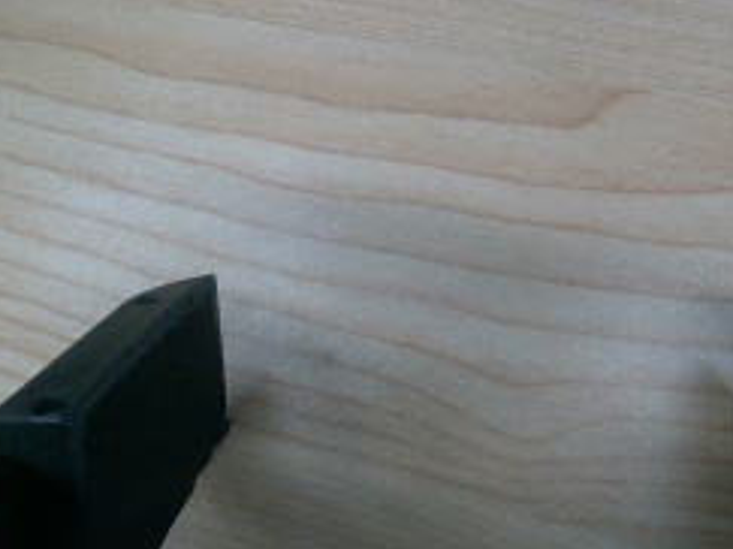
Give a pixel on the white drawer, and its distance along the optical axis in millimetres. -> I can't find the white drawer in this picture.
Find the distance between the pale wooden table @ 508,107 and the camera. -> About 129 mm from the camera.
